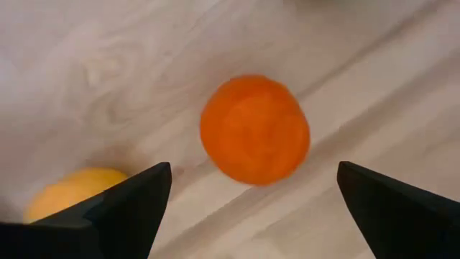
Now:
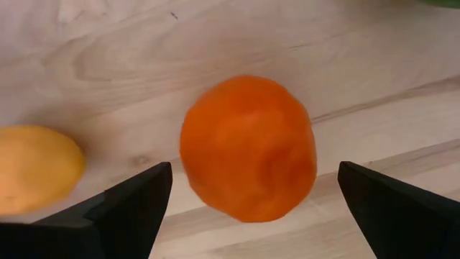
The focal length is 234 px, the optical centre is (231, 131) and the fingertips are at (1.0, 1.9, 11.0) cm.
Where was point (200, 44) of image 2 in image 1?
[193, 69]
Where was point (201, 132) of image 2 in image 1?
[215, 124]
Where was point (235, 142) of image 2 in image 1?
[240, 124]
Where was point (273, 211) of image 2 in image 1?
[283, 169]
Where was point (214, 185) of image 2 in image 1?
[235, 162]
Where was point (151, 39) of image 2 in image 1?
[157, 77]
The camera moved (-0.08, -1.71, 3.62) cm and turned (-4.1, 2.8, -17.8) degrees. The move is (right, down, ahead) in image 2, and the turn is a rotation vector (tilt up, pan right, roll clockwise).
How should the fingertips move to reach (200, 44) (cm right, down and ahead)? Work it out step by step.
Same point in image 1: (193, 69)
Lens distortion: small
With the camera's turn undone = (193, 69) rotated by (4.1, -2.8, 17.8) degrees = (204, 40)
Disparity in x = 204 - 200 = 4 px, too small to triangulate
Depth by eye: about 13.8 cm
Right of the camera = (x - centre x) * depth / focal length = (200 - 231) * 13.8 / 234 = -1.8 cm
Down from the camera = (y - centre y) * depth / focal length = (44 - 131) * 13.8 / 234 = -5.1 cm
From the fingertips = (right, down, depth) - fingertips = (-1.8, -5.1, 13.8) - (1.0, 1.9, 11.0) = (-2.8, -7.0, 2.8) cm
Between the fingers? no
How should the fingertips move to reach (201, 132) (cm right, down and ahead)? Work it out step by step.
Same point in image 1: (215, 124)
Lens distortion: small
With the camera's turn undone = (215, 124) rotated by (4.1, -2.8, 17.8) degrees = (209, 101)
Disparity in y = 101 - 132 = -31 px
Pixels from centre = 101 - 131 = -30 px
Depth = (focal length * move down - pixels from centre * move ahead) / disparity = (234 * (-1.71) - (-30) * 3.62) / (-31) = (-400.14 - (-108.6)) / (-31) = -291.54 / (-31) = 9.4 cm
Right of the camera = (x - centre x) * depth / focal length = (201 - 231) * 9.4 / 234 = -1.2 cm
Down from the camera = (y - centre y) * depth / focal length = (132 - 131) * 9.4 / 234 = 0.0 cm
From the fingertips = (right, down, depth) - fingertips = (-1.2, 0.0, 9.4) - (1.0, 1.9, 11.0) = (-2.2, -1.9, -1.6) cm
Between the fingers? no
